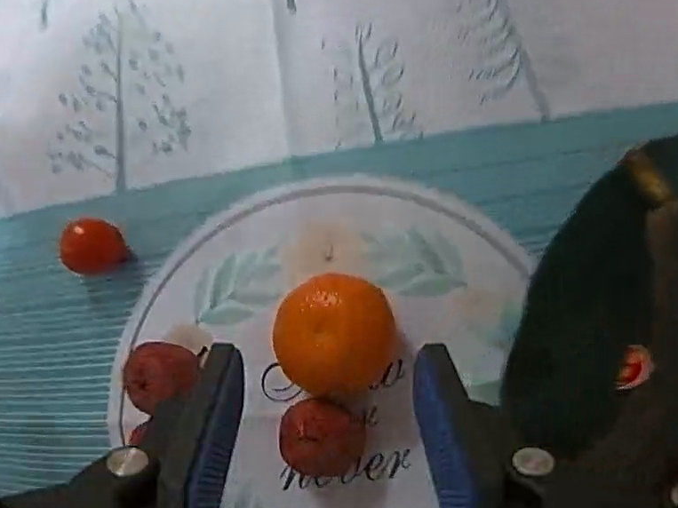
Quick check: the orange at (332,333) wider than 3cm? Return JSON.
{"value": true}

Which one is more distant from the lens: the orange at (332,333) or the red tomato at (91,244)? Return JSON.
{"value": "red tomato"}

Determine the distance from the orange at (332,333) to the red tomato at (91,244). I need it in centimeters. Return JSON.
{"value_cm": 11.4}

